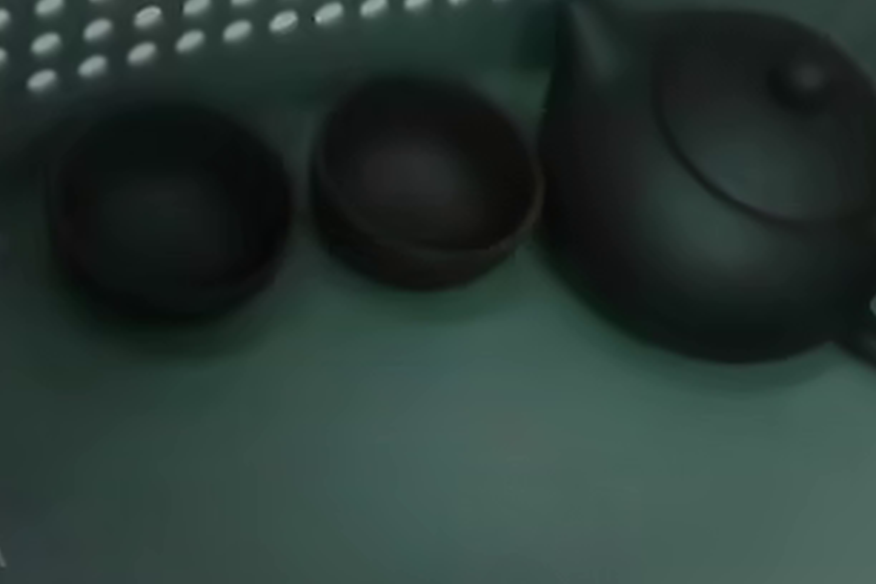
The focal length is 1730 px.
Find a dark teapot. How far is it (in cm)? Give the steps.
Position in the image: (728, 216)
Opposite edges: (754, 359), (798, 24)
Size in pixels = sqrt((798 - 754)**2 + (359 - 24)**2) = 338 px
Actual size ~ 7.0 cm
Depth = focal length * actual size / size in pixels = 1730 * 7.0 / 338 = 35.8 cm
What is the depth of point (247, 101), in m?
0.36
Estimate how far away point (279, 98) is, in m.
0.36
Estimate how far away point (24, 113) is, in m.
0.33
